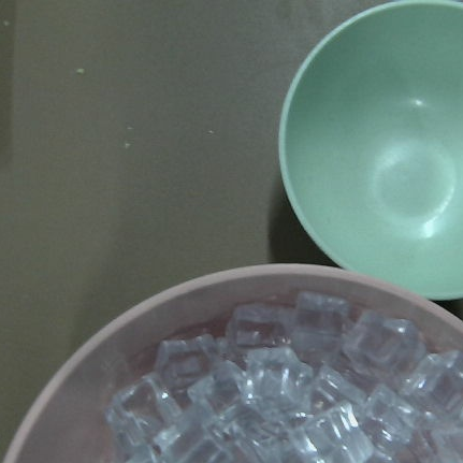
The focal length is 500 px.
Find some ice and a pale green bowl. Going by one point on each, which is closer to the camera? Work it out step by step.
Ice: pixel (331, 443), depth ≈ 21.0 cm
Pale green bowl: pixel (433, 139), depth ≈ 27.1 cm
Comparison: 21.0 < 27.1
Answer: ice
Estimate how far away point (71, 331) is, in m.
0.26
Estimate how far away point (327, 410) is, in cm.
21.1
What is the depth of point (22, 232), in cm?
26.7
